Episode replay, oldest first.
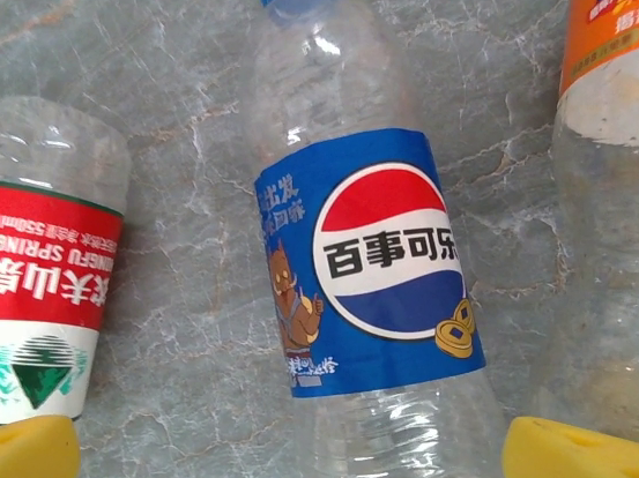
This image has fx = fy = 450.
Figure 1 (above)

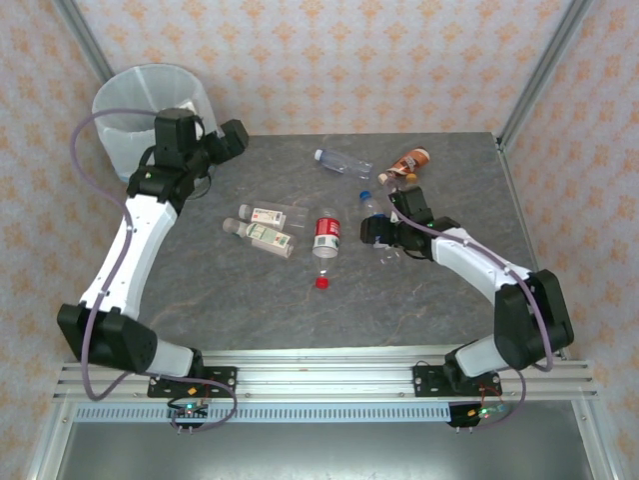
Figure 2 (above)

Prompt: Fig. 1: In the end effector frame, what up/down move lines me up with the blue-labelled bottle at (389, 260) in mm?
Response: 17 up

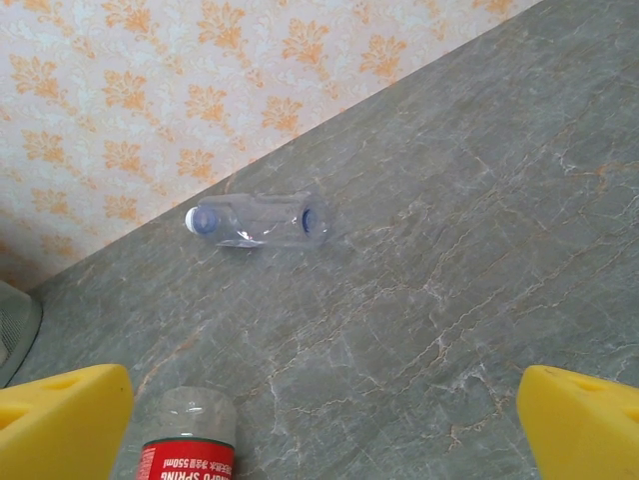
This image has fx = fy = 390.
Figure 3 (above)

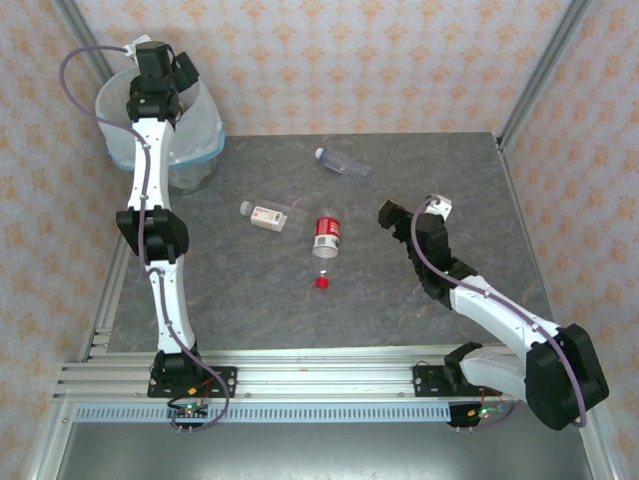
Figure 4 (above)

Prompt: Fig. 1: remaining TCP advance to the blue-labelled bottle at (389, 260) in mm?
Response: 49

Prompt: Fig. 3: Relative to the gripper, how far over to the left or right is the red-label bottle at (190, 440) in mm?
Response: 89 left

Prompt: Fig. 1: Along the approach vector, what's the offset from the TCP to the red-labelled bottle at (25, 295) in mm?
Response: 79

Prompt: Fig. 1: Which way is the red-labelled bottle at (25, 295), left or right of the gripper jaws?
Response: left

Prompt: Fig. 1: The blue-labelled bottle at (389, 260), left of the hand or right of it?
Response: right

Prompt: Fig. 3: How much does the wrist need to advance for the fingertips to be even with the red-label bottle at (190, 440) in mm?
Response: 103

